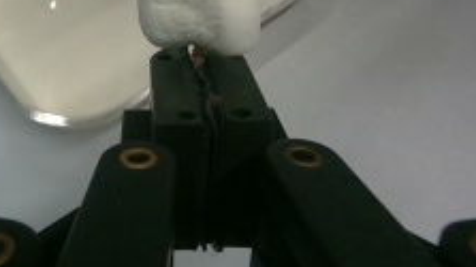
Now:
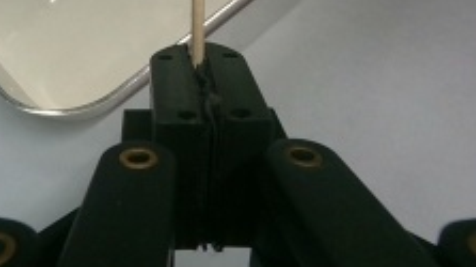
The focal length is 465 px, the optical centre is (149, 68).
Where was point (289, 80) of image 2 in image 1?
[289, 108]
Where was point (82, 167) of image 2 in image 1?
[83, 174]
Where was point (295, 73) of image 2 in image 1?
[295, 102]
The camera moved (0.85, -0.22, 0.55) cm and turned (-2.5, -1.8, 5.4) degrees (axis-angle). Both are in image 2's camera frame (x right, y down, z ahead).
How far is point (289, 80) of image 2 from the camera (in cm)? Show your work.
Same point in image 1: (289, 108)
Lens distortion: small
With the camera's turn undone = (289, 108) rotated by (2.5, 1.8, -5.4) degrees = (307, 74)
Disparity in x = 307 - 289 = 18 px
Pixels from centre = 307 - 149 = 158 px
Depth = (focal length · move right - pixels from centre · move ahead) / disparity = (465 · 0.85 - 158 · 0.55) / 18 = (395.25 - 86.9) / 18 = 308.35 / 18 = 17.1 cm
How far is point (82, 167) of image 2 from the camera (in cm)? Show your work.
Same point in image 1: (83, 174)
Lens distortion: small
With the camera's turn undone = (83, 174) rotated by (2.5, 1.8, -5.4) degrees = (108, 158)
Disparity in x = 108 - 82 = 26 px
Pixels from centre = 108 - 149 = -41 px
Depth = (focal length · move right - pixels from centre · move ahead) / disparity = (465 · 0.85 - (-41) · 0.55) / 26 = (395.25 - (-22.55)) / 26 = 417.8 / 26 = 16.1 cm
